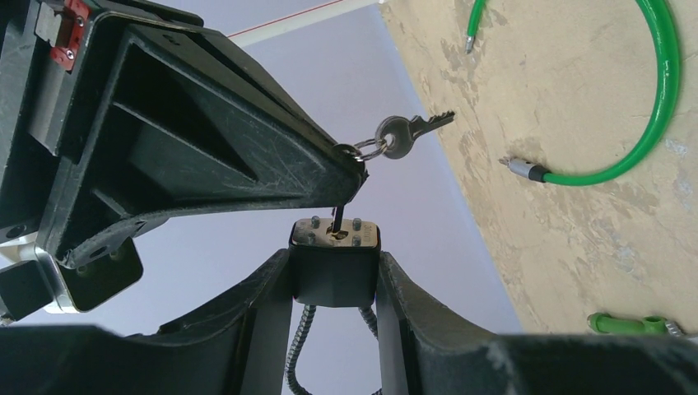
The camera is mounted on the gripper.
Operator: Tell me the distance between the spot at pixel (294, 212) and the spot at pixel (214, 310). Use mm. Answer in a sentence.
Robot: The distance of the spot at pixel (294, 212) from the spot at pixel (214, 310) is about 666 millimetres.
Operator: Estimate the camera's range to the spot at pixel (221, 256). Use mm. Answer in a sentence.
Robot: In this image, the depth of the spot at pixel (221, 256) is roughly 715 millimetres.
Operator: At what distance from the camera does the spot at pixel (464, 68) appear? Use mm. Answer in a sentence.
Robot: The spot at pixel (464, 68) sits 558 millimetres from the camera.
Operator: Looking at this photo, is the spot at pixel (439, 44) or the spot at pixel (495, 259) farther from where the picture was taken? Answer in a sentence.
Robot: Of the spot at pixel (439, 44) and the spot at pixel (495, 259), the more distant from the viewpoint is the spot at pixel (495, 259).
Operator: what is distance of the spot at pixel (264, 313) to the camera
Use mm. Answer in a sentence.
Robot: The distance from the camera to the spot at pixel (264, 313) is 89 millimetres.
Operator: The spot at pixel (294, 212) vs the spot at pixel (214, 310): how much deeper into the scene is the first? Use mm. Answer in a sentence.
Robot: Depth-wise, the spot at pixel (294, 212) exceeds the spot at pixel (214, 310) by 659 millimetres.
